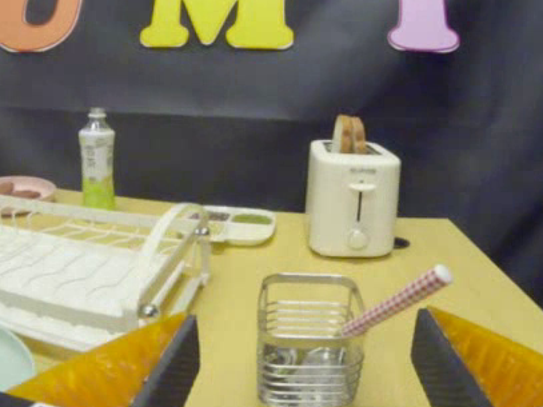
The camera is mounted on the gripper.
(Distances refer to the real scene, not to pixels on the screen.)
The segment joining pixel <358, 6> and pixel <314, 132> has a length of 313 mm.
The camera's distance to pixel <211, 112> comes out to 851 mm.
Pixel <358, 6> sits 764 mm from the camera.
Looking at pixel <523, 330> and pixel <314, 132>, the camera sits closer to pixel <523, 330>.
The direct distance between pixel <23, 340> and pixel <466, 30> works out to 952 mm.
Of pixel <262, 92> and pixel <23, 340>, the camera is closer to pixel <23, 340>.
